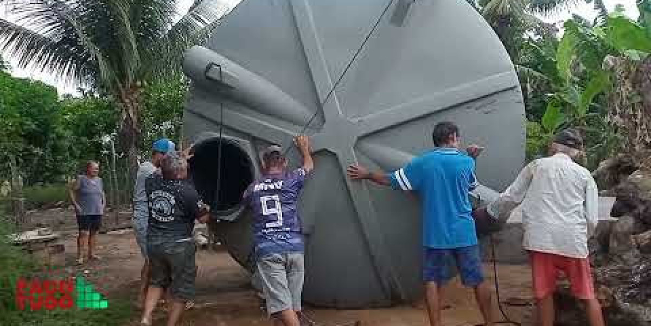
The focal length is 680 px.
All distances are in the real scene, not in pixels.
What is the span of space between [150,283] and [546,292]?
273 cm

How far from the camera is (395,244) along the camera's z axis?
458 centimetres

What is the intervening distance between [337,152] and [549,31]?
14450mm

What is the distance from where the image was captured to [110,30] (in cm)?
1339

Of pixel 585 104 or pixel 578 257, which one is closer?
pixel 578 257

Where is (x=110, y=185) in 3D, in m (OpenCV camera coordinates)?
(-5.95, 0.62, 18.86)

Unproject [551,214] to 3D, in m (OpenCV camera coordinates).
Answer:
(1.37, 0.31, 4.14)

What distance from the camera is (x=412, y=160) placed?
14.6 ft

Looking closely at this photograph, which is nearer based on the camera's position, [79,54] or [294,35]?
[294,35]

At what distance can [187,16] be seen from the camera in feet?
48.0

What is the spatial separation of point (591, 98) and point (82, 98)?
1829cm

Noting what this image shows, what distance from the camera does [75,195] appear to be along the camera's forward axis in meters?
8.88

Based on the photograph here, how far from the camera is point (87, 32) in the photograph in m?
13.4

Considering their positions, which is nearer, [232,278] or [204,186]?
[204,186]

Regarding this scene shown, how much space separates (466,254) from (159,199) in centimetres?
207

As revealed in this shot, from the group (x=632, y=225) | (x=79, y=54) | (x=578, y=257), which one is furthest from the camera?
(x=79, y=54)

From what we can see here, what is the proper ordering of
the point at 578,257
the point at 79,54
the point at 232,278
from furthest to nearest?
the point at 79,54, the point at 232,278, the point at 578,257

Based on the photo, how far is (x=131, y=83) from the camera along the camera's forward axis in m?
14.1

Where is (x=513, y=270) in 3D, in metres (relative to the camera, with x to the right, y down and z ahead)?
(1.92, 1.10, 6.96)

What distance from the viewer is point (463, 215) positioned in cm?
429

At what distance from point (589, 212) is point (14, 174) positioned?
14.8m

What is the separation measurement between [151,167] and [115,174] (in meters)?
13.6

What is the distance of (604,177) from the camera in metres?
6.45
